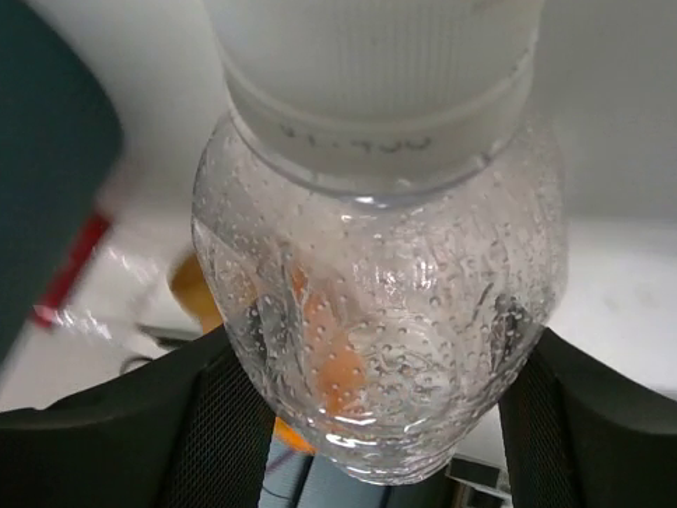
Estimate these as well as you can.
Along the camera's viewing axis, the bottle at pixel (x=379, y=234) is 95 mm out.
